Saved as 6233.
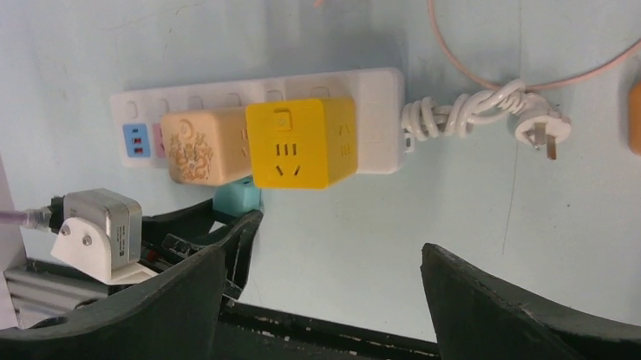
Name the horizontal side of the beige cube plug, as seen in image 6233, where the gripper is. Right
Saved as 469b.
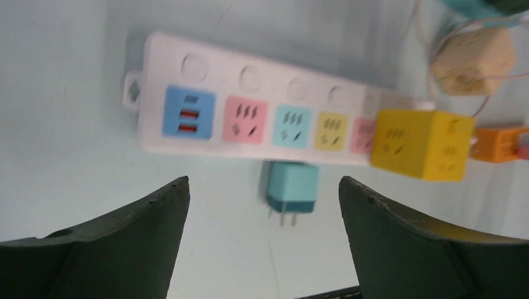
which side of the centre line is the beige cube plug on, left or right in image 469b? Right
